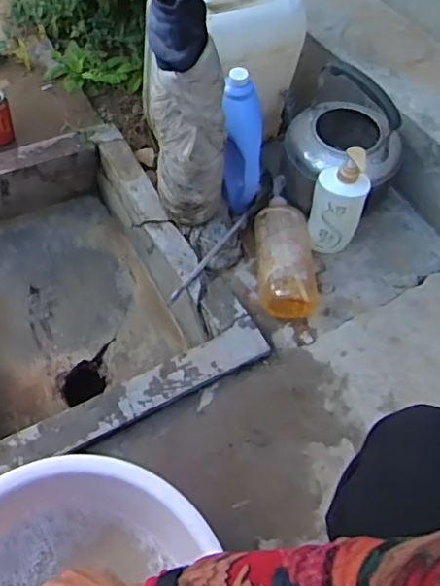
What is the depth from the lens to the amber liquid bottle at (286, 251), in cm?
110.5
